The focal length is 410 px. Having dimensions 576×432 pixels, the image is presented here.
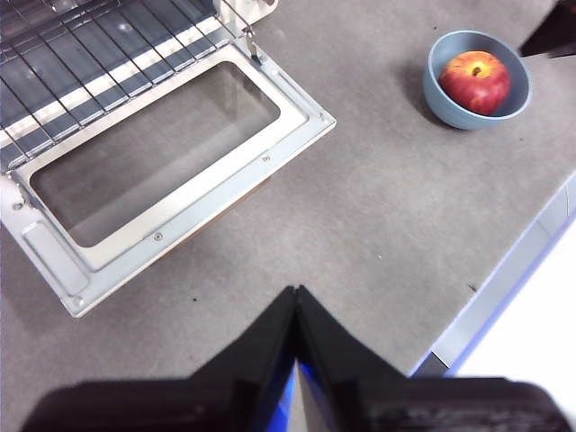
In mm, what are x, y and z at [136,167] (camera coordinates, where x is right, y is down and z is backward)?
(-158, -49, -410)

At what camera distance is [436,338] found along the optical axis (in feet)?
1.277

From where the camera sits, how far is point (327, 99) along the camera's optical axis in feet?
1.558

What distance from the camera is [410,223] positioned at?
1.415ft

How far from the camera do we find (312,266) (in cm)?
39.8

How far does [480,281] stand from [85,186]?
40.2 cm

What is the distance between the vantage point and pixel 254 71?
422 mm

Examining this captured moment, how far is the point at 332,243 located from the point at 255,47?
215 millimetres

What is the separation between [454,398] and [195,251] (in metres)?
0.353

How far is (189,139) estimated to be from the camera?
431mm

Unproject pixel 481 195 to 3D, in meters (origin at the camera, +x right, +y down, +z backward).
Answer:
(0.207, -0.023, -0.457)

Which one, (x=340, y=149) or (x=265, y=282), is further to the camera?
(x=340, y=149)

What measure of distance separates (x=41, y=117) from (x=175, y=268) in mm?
176

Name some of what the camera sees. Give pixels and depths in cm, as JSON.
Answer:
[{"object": "table", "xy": [378, 207], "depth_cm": 43.3}]

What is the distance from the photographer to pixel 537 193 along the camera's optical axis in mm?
470

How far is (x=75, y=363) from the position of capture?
1.107 ft

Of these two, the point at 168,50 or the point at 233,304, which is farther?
the point at 168,50

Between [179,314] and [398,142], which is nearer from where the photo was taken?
[179,314]
